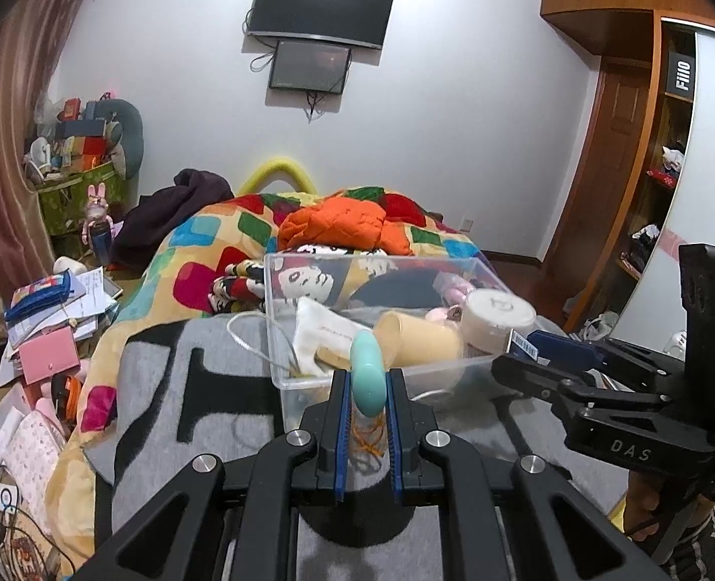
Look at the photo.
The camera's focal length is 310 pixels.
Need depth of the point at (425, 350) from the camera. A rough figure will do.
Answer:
Looks like 23 centimetres.
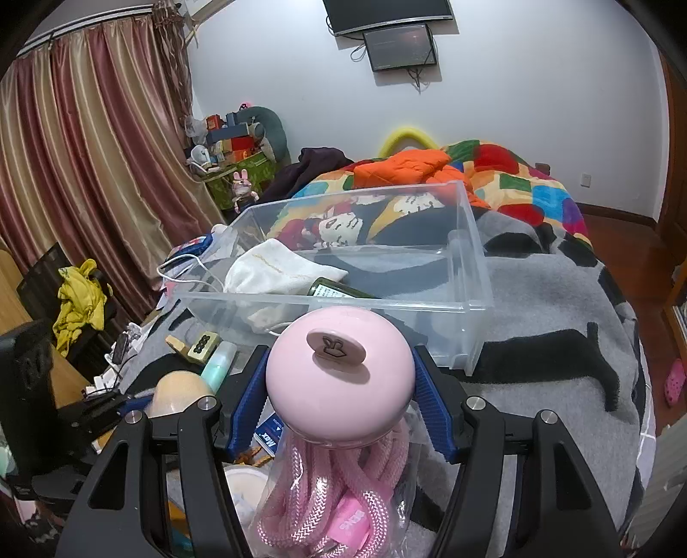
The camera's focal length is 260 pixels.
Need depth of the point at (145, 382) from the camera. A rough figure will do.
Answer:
Looks like 23 centimetres.
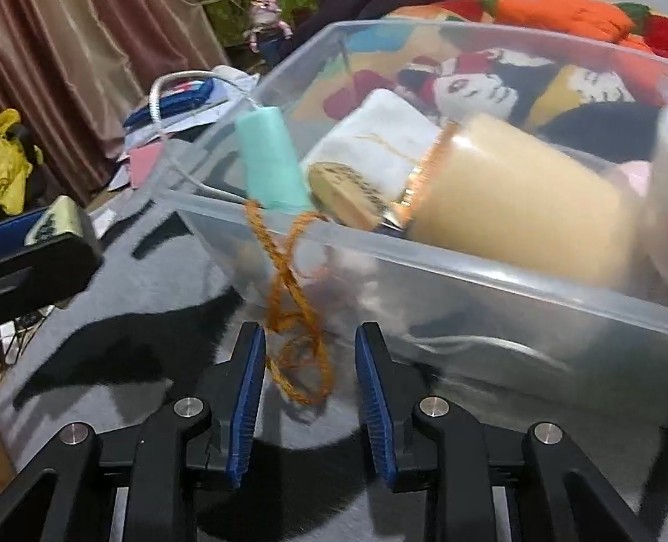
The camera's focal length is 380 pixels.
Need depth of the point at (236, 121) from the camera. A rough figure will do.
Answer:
Looks like 14 centimetres.
